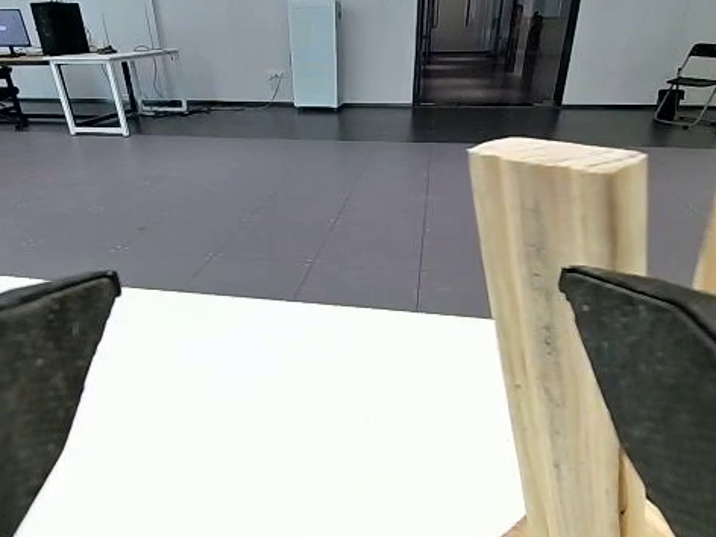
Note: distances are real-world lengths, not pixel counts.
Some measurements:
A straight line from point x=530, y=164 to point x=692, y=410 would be 7 centimeters long.
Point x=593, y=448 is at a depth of 14 centimeters.
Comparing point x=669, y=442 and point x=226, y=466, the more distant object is point x=226, y=466.
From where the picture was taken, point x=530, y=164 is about 11 centimeters away.
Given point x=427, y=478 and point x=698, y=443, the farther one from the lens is point x=427, y=478.
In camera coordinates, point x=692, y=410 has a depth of 7 centimeters.
